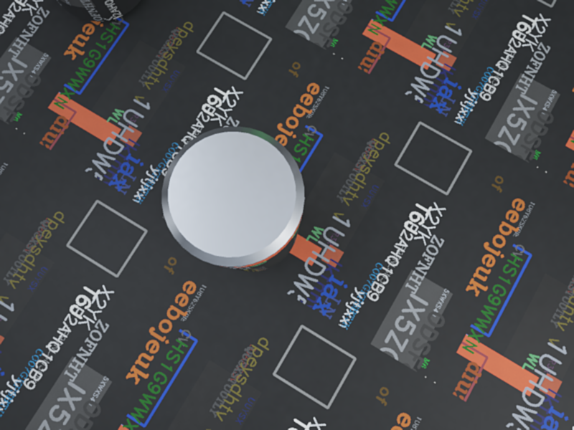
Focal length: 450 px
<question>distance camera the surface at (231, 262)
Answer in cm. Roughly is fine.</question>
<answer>Around 20 cm</answer>
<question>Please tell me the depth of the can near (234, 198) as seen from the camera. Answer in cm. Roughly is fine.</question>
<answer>Around 20 cm</answer>
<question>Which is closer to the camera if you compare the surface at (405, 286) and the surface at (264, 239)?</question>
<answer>The surface at (264, 239)</answer>
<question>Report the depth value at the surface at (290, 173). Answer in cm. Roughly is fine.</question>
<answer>Around 21 cm</answer>
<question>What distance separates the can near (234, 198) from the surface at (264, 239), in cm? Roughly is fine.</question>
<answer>Around 2 cm</answer>
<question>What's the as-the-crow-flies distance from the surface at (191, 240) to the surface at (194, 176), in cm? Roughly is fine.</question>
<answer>Around 3 cm</answer>
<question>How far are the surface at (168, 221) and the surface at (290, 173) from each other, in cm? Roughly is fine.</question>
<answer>Around 6 cm</answer>
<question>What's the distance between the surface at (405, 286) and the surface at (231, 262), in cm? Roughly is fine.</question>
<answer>Around 16 cm</answer>
